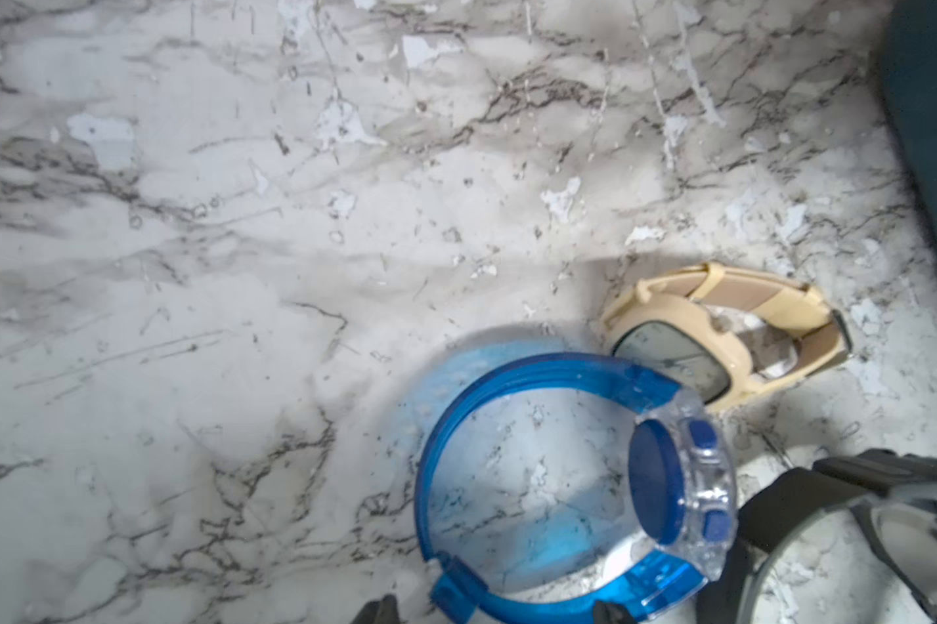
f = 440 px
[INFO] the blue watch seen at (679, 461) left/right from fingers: 4.3 centimeters to the right
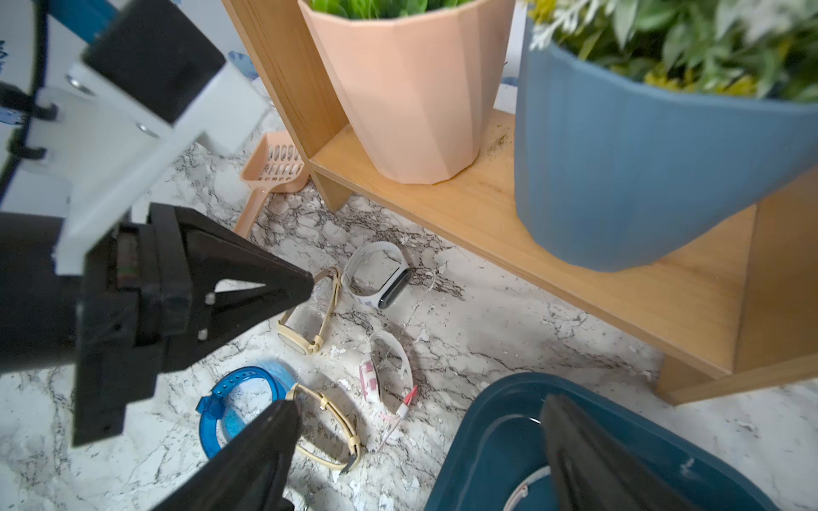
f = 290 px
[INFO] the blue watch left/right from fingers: 16.7 centimeters to the left
